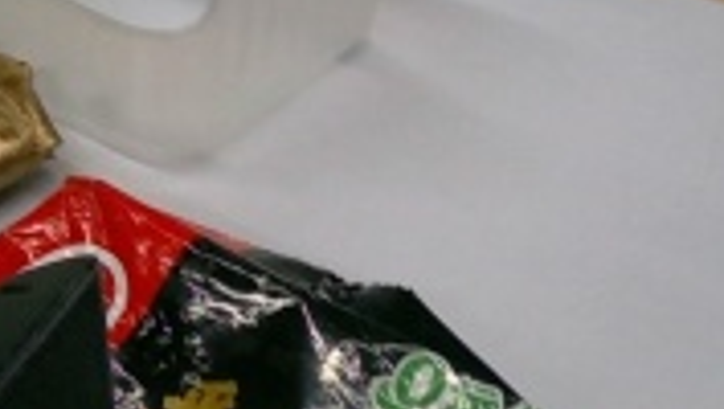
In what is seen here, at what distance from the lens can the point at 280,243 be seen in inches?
10.59

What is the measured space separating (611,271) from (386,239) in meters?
0.071

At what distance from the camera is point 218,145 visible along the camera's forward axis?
0.967ft

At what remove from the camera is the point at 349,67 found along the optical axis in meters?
0.349

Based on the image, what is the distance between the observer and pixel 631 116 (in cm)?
34.6

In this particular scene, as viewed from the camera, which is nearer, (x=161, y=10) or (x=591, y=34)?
(x=161, y=10)

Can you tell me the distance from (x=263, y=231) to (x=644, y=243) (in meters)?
0.123

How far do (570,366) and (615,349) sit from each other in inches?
0.65

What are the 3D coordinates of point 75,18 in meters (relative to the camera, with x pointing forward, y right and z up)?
(0.258, -0.083, 0.054)

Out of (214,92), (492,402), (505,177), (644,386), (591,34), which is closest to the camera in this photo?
(492,402)

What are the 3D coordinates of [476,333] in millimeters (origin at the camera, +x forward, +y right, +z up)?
(251, 32, -37)

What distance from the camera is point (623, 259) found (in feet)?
0.924

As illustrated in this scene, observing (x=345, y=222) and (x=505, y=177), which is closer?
(x=345, y=222)

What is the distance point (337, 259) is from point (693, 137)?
0.160 meters

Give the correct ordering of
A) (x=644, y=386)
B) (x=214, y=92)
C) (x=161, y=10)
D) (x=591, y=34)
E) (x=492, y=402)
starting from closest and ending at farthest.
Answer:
(x=492, y=402) → (x=644, y=386) → (x=214, y=92) → (x=161, y=10) → (x=591, y=34)

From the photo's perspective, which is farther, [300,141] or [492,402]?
[300,141]

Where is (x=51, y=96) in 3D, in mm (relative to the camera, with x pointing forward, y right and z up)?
(290, -101, 35)

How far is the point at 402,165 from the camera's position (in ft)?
1.004

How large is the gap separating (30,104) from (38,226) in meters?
0.064

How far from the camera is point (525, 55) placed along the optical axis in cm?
37.3

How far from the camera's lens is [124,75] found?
0.865 ft

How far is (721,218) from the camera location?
12.03 inches

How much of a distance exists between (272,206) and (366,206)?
0.030 m
